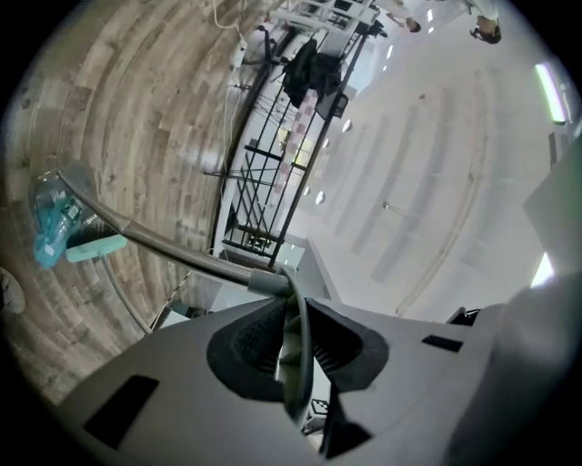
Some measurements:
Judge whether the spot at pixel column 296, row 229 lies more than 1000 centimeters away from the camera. no
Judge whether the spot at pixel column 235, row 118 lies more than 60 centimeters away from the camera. yes
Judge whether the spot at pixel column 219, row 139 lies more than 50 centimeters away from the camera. yes
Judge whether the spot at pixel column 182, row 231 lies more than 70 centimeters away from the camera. yes
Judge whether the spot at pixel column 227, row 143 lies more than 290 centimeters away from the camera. no
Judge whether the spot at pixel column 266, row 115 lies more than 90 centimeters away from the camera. yes
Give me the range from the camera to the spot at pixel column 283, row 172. 108.8 centimeters or so.
